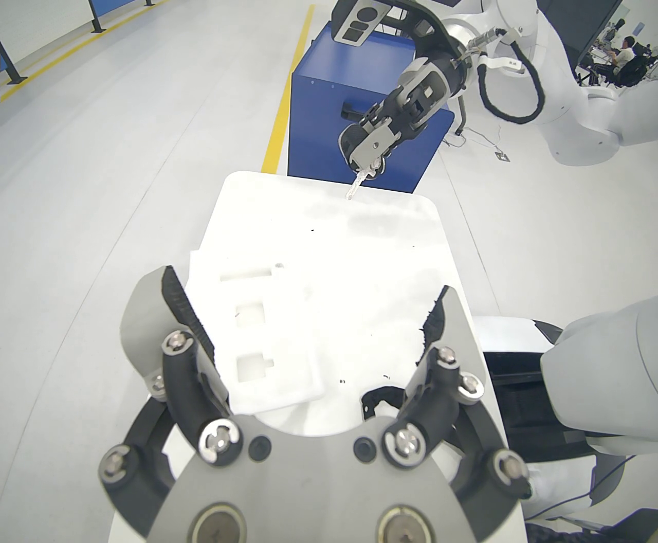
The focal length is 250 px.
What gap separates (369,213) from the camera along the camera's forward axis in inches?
26.06

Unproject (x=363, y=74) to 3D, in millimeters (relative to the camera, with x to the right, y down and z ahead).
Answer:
(132, -546, 642)

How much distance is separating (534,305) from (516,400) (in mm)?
954

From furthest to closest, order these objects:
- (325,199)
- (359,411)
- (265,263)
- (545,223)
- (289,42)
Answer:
(289,42) → (545,223) → (325,199) → (265,263) → (359,411)

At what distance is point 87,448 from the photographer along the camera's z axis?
754 millimetres

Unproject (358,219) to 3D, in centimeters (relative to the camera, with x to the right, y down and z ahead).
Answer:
(11.3, -14.9, 64.5)

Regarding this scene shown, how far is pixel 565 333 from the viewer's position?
1.558 ft

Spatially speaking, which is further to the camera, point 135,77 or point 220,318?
point 135,77

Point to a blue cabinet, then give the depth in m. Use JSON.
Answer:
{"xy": [330, 102], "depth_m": 0.601}

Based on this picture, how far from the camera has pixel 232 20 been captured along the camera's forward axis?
10.133 ft

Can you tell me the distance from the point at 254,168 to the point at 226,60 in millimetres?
1779

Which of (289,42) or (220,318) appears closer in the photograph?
(220,318)

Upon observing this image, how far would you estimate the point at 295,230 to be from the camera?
59.4cm

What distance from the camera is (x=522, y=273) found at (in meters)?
1.50

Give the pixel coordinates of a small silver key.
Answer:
(357,183)

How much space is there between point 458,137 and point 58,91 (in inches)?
142.79

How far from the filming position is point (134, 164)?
150.0 cm

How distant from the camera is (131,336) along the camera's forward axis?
79 mm

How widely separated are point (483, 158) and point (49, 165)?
3.32 meters

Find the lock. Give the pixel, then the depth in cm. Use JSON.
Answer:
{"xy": [373, 400], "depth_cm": 39.2}
